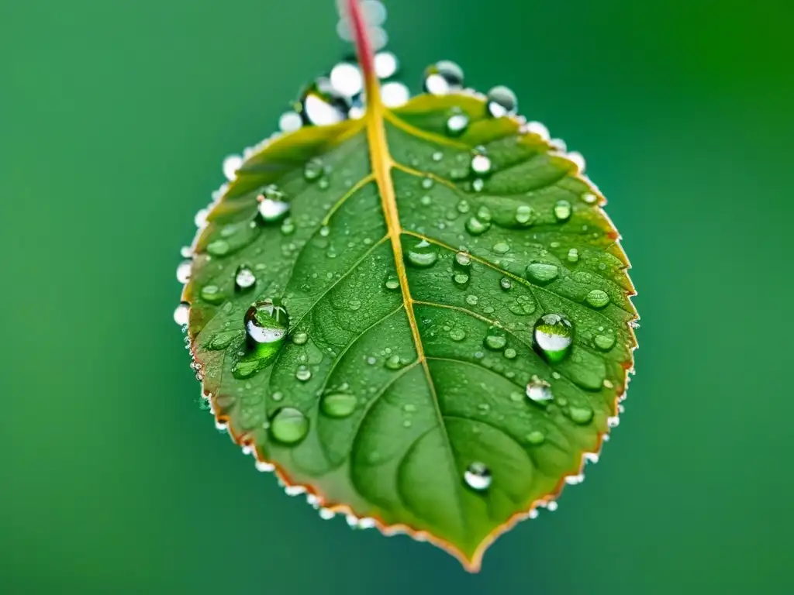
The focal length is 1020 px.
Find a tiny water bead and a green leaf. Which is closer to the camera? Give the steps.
Tiny water bead: pixel (323, 104), depth ≈ 12.1 cm
Green leaf: pixel (415, 320), depth ≈ 9.7 cm
Depths: 9.7 < 12.1
Answer: green leaf
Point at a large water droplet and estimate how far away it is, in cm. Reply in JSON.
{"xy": [554, 336], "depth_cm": 9.4}
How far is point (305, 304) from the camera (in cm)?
10.0
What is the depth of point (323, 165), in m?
0.112
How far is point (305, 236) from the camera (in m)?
0.106
